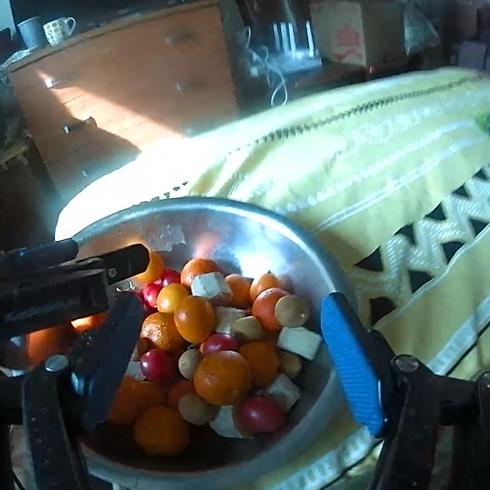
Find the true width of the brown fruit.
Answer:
30 millimetres.
